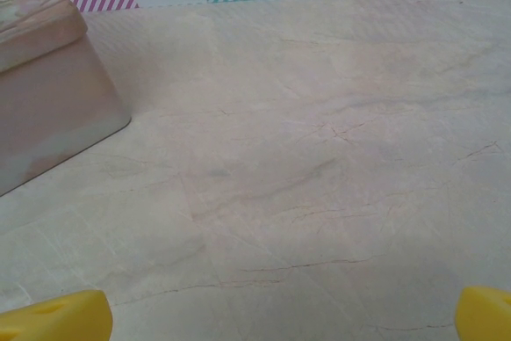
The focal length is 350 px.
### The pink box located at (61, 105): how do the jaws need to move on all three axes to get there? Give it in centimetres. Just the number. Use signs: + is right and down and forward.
-14.0, -1.6, 14.9

